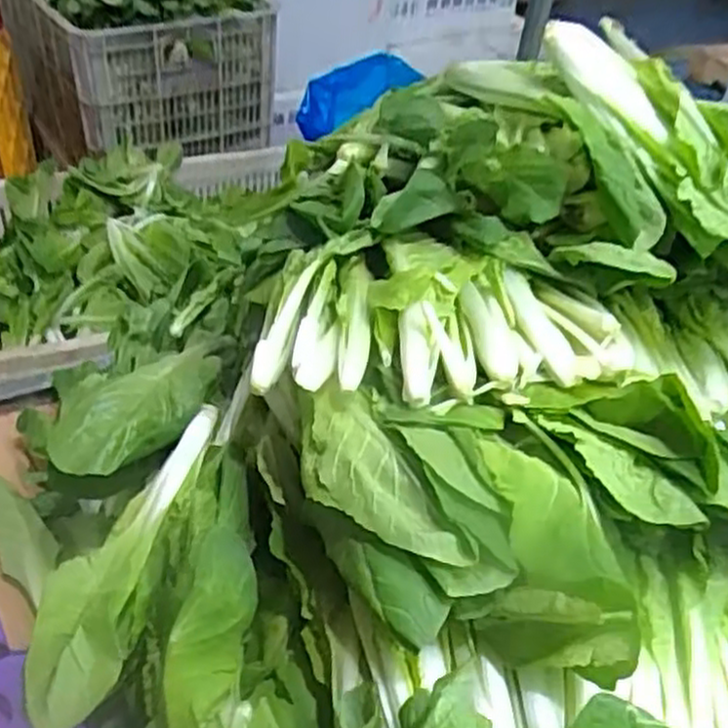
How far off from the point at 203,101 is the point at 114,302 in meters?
0.579

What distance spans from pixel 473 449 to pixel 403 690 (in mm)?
110

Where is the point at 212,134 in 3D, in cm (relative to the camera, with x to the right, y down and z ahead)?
(-28.0, -40.9, 151.0)

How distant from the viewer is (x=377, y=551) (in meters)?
0.325

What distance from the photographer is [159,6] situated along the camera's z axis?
1354 millimetres

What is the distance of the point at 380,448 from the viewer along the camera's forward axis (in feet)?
1.137

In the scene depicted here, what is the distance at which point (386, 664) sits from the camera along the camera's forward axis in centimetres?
32.6

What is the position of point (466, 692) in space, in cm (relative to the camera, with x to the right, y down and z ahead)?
(3.6, 11.3, 25.6)

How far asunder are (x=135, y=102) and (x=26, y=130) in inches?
10.64

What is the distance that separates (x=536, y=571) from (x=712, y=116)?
294 mm

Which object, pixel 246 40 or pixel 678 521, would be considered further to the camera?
pixel 246 40

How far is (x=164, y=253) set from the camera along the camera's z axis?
96.7 cm

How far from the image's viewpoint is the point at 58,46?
4.475 ft

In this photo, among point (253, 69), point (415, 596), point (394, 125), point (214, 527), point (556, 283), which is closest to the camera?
point (415, 596)

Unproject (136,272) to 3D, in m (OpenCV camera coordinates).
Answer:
(-0.286, -0.109, 1.000)

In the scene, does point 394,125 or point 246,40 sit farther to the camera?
point 246,40

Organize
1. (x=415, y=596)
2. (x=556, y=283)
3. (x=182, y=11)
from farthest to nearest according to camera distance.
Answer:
1. (x=182, y=11)
2. (x=556, y=283)
3. (x=415, y=596)

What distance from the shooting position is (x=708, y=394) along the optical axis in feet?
1.444

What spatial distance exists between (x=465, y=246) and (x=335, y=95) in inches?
36.77

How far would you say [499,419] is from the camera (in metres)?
0.382

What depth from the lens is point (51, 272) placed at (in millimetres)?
1022

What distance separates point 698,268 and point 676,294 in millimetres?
20

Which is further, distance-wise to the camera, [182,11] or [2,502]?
[182,11]
